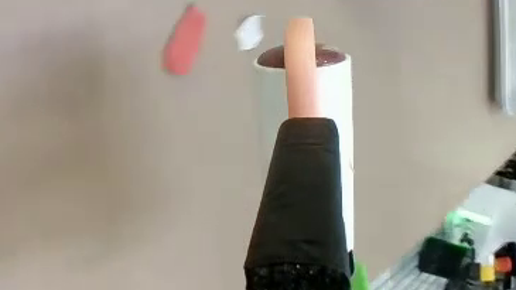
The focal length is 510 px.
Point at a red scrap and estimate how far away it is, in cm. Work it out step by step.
Position in the image: (184, 41)
Edge pixels: (171, 73), (197, 9)
Size in pixels = √((197 − 171)² + (73 − 9)²) = 69 px
Actual size ≈ 4.9 cm
Distance = focal length × actual size / size in pixels = 510 × 4.9 / 69 = 36.2 cm
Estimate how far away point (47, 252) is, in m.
0.284
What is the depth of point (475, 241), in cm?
108.4
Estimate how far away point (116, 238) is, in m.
0.320
